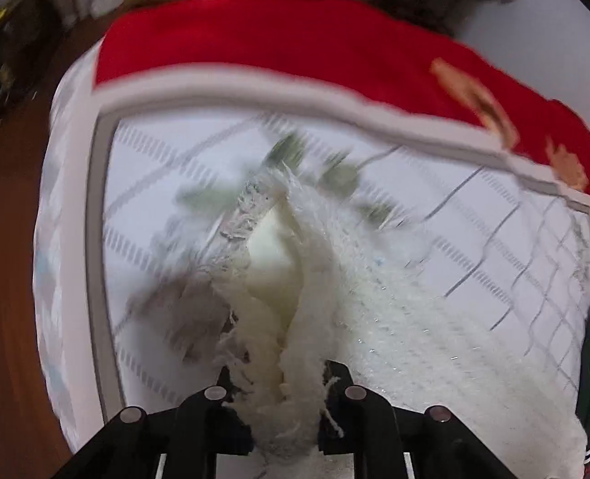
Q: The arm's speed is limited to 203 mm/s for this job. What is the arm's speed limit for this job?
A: The arm's speed limit is 203 mm/s.
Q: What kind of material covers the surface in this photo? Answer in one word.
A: Fabric
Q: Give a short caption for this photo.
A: Gripper holding fuzzy cream fabric
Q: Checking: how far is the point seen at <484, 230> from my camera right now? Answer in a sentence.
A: The scene depth at the point seen at <484, 230> is 15.6 centimetres.
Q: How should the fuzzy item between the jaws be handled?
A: Grip it gently and move it slowly so the loose fibres don't snag or pull.
